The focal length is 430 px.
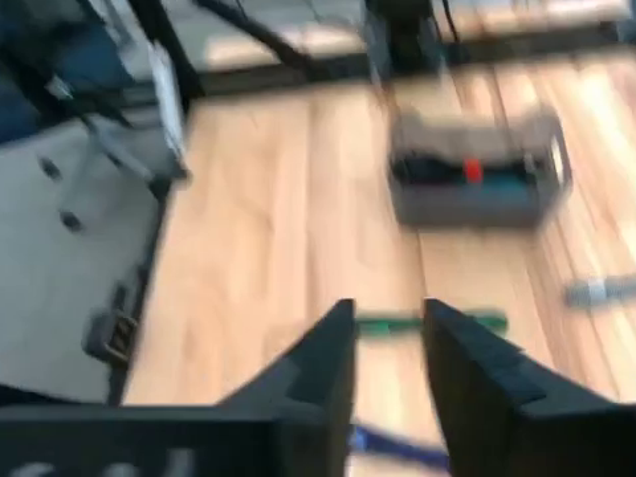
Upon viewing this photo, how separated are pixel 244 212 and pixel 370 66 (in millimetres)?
329

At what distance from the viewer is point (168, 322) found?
51.3cm

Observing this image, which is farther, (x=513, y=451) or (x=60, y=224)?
(x=60, y=224)

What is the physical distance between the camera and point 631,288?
1.403ft

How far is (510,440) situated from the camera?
6.0 cm

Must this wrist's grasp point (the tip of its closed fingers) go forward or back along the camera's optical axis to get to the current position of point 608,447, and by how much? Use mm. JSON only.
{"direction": "back", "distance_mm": 68}

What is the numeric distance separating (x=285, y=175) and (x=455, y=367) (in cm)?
54.9

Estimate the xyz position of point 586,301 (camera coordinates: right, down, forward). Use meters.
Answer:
(0.281, 0.066, 0.428)

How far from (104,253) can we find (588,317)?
5.474 ft

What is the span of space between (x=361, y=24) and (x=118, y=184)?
4.763 ft

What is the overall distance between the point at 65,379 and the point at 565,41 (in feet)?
5.280

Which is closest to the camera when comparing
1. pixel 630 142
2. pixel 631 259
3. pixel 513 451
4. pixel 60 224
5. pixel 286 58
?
pixel 513 451

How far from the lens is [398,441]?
39.2 cm

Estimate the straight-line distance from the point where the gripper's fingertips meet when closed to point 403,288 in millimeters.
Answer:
385

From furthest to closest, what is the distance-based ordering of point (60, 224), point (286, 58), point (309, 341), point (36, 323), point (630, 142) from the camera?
point (60, 224)
point (36, 323)
point (286, 58)
point (630, 142)
point (309, 341)

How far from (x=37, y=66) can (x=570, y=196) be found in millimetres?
816

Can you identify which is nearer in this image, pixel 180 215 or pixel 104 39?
pixel 180 215

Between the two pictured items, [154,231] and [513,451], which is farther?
[154,231]

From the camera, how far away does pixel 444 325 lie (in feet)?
0.284

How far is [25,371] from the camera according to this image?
1.464 m

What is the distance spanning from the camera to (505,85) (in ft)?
2.111

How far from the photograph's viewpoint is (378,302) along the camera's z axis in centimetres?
47.9

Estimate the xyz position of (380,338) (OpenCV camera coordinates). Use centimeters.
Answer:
(6.8, 10.6, 45.4)

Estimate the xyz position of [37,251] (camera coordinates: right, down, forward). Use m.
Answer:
(-1.079, 0.049, 1.755)

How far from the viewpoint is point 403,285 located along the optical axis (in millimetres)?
485

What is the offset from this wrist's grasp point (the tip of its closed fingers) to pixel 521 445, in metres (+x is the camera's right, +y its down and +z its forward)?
(0.009, 0.009, -0.051)

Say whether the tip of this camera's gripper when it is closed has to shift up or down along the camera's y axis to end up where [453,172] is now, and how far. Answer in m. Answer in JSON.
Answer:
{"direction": "up", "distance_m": 0.096}
